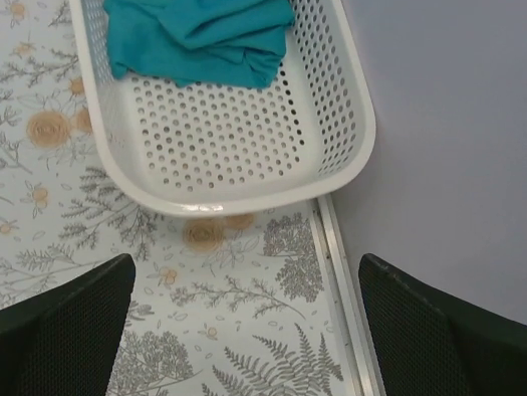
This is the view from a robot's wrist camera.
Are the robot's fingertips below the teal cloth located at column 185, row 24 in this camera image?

yes

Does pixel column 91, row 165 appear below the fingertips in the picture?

no

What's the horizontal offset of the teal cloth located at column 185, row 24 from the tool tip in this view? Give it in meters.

left by 0.061 m

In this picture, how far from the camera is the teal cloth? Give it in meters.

about 0.374 m

